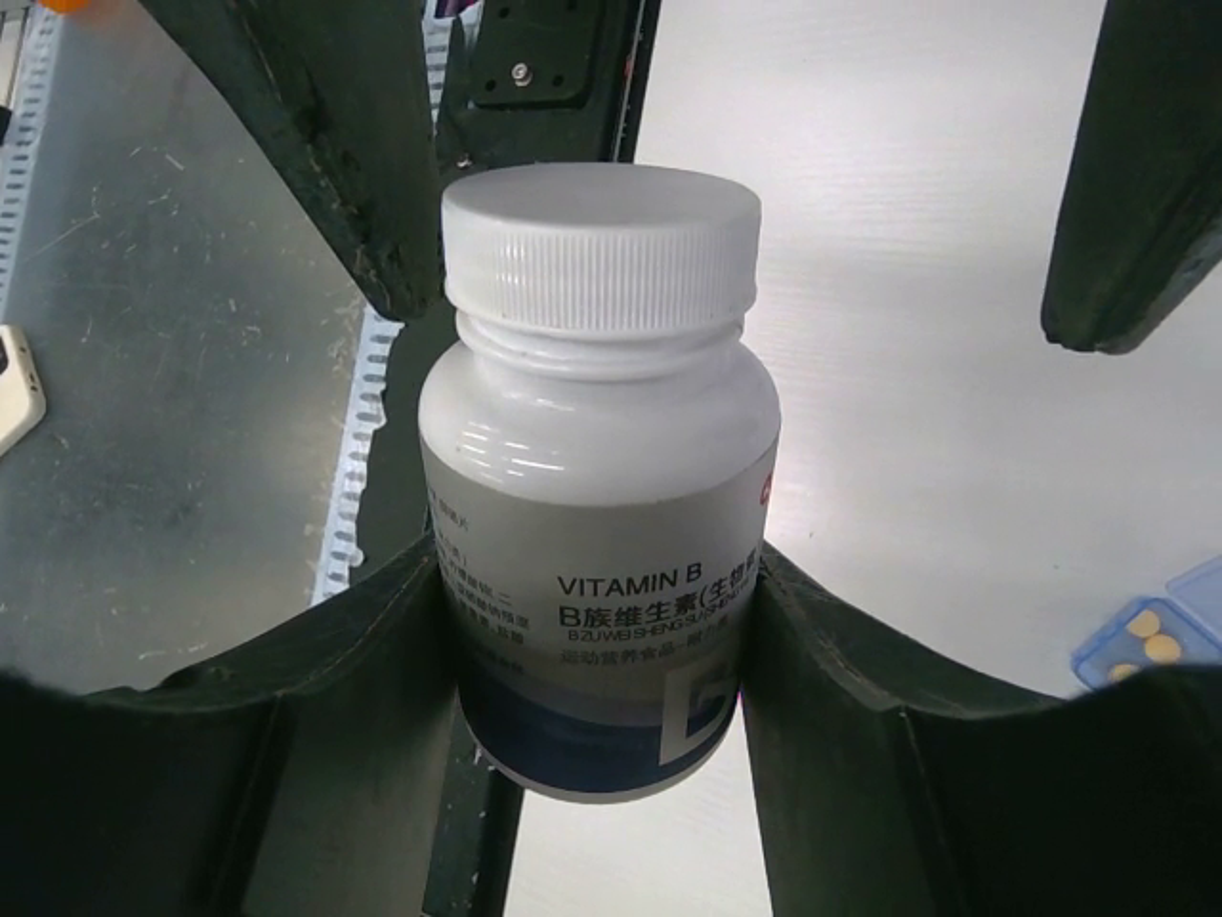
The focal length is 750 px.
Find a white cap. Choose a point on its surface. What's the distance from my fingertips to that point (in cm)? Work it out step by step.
Where the fingertips would meet: pixel (599, 548), depth ≈ 14.9 cm
White cap: pixel (583, 249), depth ≈ 7.7 cm
Forward = object depth - fingertip depth = 7.7 - 14.9 = -7.2 cm
Right of the fingertips ≈ 0.0 cm
Down from the fingertips ≈ -3.9 cm
Straight-line distance = sqrt(forward^2 + right^2 + down^2) = sqrt((-7.2)^2 + 0.0^2 + (-3.9)^2) = 8.2 cm
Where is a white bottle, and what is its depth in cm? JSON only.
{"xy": [600, 419], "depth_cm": 8.6}
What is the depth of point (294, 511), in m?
0.42
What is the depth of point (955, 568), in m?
0.29
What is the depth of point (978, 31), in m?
0.31
